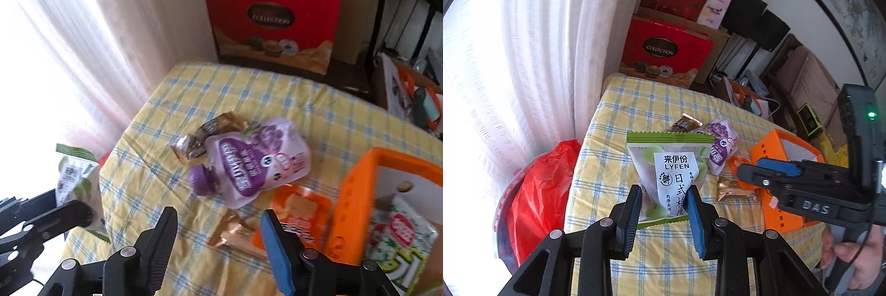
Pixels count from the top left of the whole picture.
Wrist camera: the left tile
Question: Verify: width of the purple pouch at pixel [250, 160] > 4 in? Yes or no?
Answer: no

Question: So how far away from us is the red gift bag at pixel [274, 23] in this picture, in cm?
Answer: 42.4 cm

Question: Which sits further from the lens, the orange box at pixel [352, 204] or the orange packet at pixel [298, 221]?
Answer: the orange packet

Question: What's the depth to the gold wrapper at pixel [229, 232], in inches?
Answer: 7.2 in

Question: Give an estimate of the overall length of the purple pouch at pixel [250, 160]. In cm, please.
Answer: 11.8 cm

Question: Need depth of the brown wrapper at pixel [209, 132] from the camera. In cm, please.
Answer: 22.6 cm

